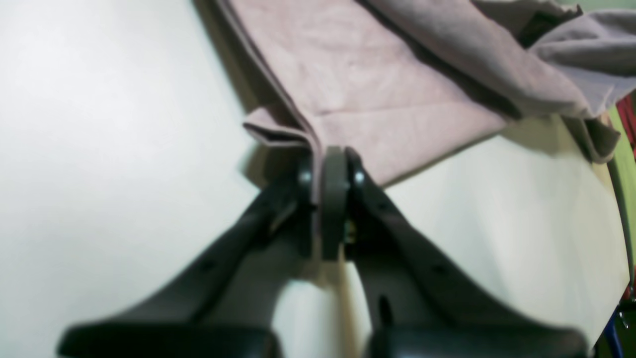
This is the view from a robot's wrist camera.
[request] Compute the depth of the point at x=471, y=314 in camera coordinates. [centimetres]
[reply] 5.2 cm
